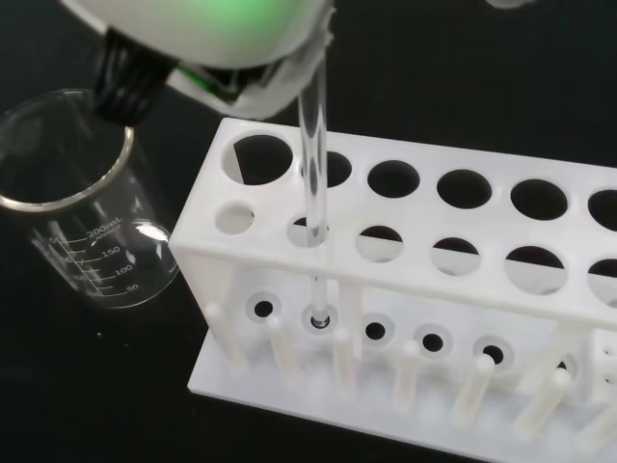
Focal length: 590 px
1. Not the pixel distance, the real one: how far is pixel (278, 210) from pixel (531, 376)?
~13.0 centimeters
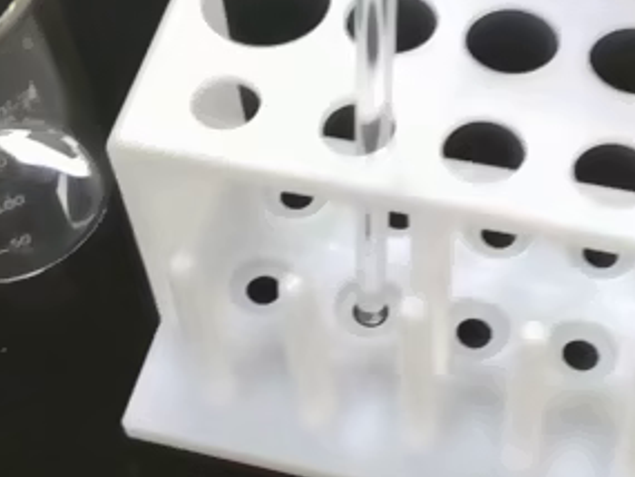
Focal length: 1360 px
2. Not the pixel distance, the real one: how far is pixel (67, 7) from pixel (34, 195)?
~10.1 centimeters
